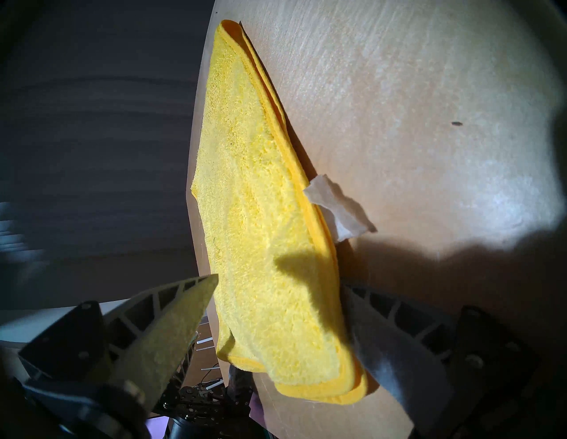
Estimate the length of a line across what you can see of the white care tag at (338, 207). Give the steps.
True span ≈ 1.7 cm
Edge pixels: (324, 217), (353, 199)
Span in the image = √((353 - 324)² + (217 - 199)²) = 34 px
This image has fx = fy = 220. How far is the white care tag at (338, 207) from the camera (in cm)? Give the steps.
Distance from the camera = focal length × true span / span in the image = 220 × 1.7 / 34 = 11.0 cm
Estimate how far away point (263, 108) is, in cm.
15.0
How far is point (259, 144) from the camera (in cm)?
15.6
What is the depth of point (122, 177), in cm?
119.5
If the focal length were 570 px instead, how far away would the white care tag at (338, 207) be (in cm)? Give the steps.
Distance from the camera = focal length × true span / span in the image = 570 × 1.7 / 34 = 28.5 cm
